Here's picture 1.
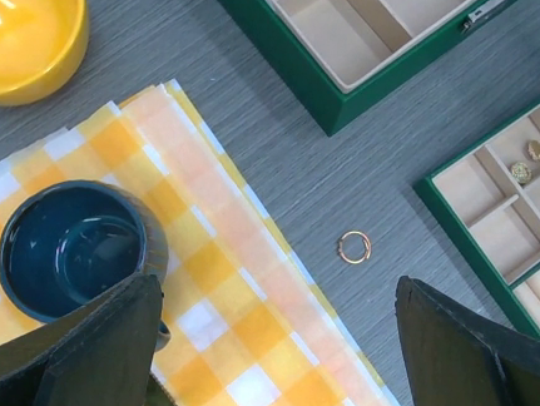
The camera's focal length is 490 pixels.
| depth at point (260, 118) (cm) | 34.3 |
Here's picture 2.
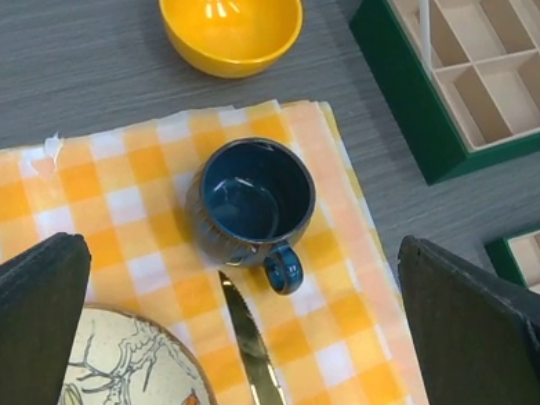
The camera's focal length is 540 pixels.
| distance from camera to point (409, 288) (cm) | 14.1 |
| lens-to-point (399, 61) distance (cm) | 45.0 |
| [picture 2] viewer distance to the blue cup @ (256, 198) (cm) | 41.0 |
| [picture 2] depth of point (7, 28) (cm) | 41.4 |
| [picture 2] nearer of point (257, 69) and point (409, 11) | point (257, 69) |
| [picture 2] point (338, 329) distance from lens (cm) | 39.2 |
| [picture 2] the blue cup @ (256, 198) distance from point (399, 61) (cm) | 16.9 |
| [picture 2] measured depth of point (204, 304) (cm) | 37.5 |
